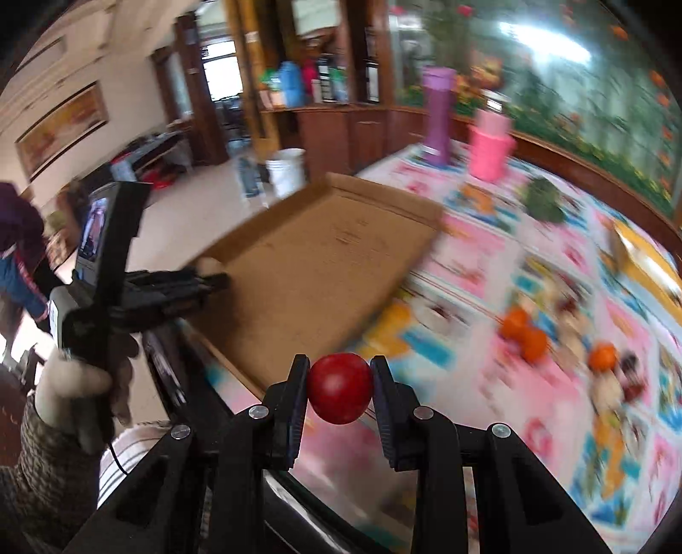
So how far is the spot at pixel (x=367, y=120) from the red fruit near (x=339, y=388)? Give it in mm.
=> 1596mm
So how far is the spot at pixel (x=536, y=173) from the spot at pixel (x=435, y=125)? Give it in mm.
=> 273mm
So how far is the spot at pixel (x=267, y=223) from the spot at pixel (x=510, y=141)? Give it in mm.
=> 467mm
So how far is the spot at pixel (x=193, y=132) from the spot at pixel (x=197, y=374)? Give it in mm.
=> 4046mm
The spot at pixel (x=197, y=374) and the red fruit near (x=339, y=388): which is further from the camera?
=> the spot at pixel (x=197, y=374)
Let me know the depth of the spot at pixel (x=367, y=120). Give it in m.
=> 1.284m
